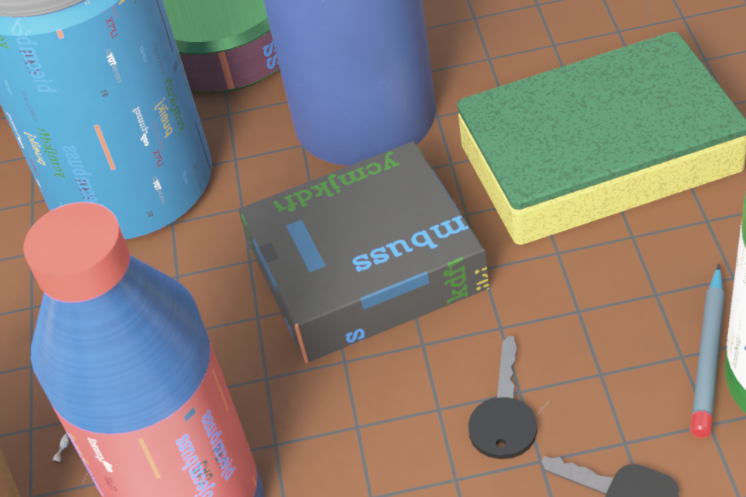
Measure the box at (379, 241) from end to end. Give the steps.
Real size ≈ 8.9 cm
Endpoints: (269, 287), (458, 209)
Apparent size = √((458 - 269)² + (287 - 209)²) = 204 px
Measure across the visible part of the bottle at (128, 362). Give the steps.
Real size ≈ 5.6 cm
Endpoints: (45, 394), (207, 334)
Apparent size = √((207 - 45)² + (394 - 334)²) = 173 px
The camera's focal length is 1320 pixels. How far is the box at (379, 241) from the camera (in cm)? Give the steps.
Distance = focal length · real size / apparent size = 1320 · 8.9 / 204 = 57.6 cm
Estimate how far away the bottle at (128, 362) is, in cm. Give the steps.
Distance = focal length · real size / apparent size = 1320 · 5.6 / 173 = 42.7 cm
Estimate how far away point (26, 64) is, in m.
0.54
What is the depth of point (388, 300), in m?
0.56
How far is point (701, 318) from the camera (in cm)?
56.0
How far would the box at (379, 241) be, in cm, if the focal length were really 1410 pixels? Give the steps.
Distance = focal length · real size / apparent size = 1410 · 8.9 / 204 = 61.5 cm
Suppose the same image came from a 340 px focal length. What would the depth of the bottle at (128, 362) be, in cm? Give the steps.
Distance = focal length · real size / apparent size = 340 · 5.6 / 173 = 11.0 cm
